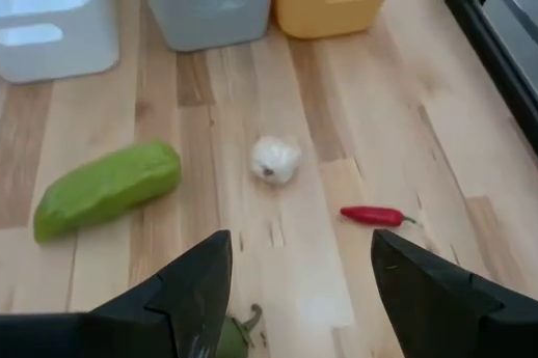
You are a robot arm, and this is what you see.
If the robot exchanged the positions of the garlic bulb and the red chili at (376, 216), would the red chili at (376, 216) appear on the right or left of the garlic bulb?
=> left
Which side of the red chili at (376, 216), right or left from the camera's view, can a gripper come in from sideways with no risk of bumping the green cucumber?
=> right
Which direction should a lid resting on the garlic bulb be shifted in the image to cover the green cucumber instead, left or right?
=> left
